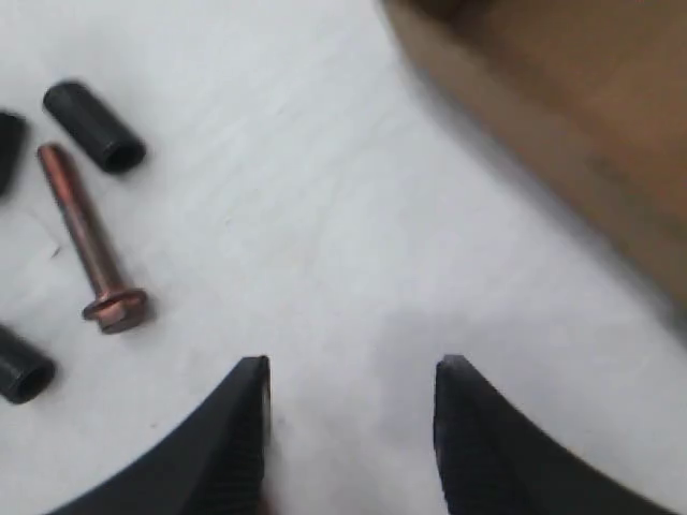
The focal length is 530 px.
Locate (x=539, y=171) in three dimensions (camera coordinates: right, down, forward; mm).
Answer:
(54, -18, 150)

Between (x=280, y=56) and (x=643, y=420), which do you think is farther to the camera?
(x=280, y=56)

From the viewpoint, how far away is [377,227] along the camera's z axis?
0.166 m

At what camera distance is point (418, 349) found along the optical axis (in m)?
0.162

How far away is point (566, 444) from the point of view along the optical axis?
152 millimetres

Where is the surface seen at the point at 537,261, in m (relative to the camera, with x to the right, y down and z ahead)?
(0.055, 0.008, 0.156)

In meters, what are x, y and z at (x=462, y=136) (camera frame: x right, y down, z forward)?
(0.035, -0.030, 0.163)

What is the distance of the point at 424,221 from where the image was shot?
0.164 m

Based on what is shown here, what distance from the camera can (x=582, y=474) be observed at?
0.070 meters

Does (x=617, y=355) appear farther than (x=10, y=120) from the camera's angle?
No

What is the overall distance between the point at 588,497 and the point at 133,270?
0.518ft

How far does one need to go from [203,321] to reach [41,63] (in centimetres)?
11.4

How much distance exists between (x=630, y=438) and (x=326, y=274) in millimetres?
99

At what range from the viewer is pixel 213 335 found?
17.5 centimetres

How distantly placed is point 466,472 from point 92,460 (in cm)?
14.4

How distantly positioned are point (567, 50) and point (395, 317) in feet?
0.303

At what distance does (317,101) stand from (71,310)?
113 millimetres

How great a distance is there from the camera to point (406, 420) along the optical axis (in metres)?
0.161

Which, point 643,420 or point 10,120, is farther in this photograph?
point 10,120

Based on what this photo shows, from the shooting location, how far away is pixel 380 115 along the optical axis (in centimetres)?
16.9

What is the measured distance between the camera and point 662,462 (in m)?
0.146
